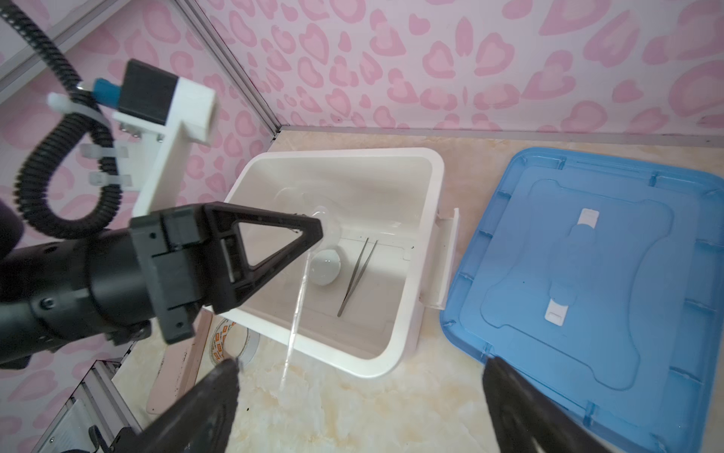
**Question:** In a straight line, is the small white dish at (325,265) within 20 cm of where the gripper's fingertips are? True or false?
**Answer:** false

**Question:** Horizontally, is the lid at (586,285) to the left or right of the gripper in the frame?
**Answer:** right

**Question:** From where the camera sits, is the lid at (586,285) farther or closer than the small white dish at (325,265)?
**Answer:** closer

